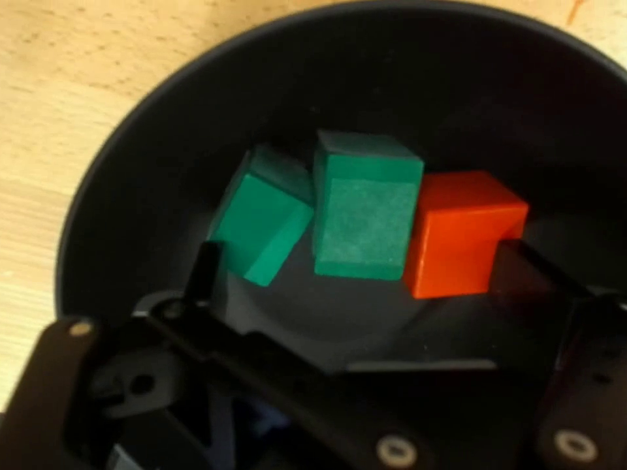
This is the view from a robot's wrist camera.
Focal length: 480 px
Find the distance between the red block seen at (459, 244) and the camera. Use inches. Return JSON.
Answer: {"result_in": 6.1}
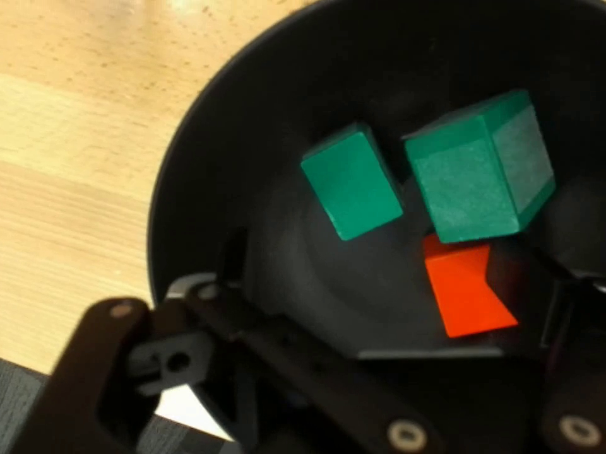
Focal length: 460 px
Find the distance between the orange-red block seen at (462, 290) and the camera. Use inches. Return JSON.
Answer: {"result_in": 6.9}
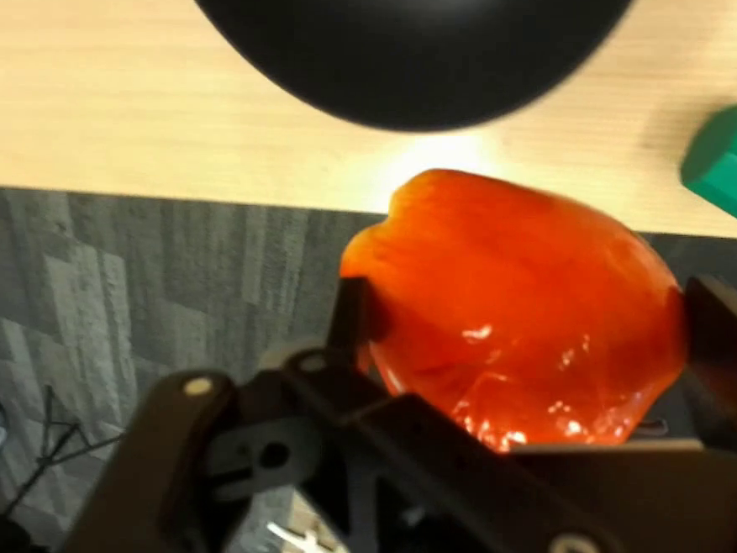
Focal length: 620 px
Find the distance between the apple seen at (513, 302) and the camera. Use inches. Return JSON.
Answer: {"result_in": 5.2}
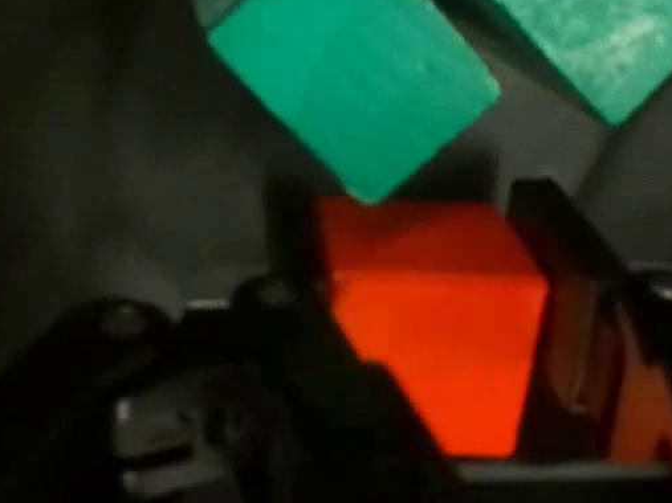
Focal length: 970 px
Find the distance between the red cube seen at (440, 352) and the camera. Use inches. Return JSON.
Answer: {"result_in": 5.8}
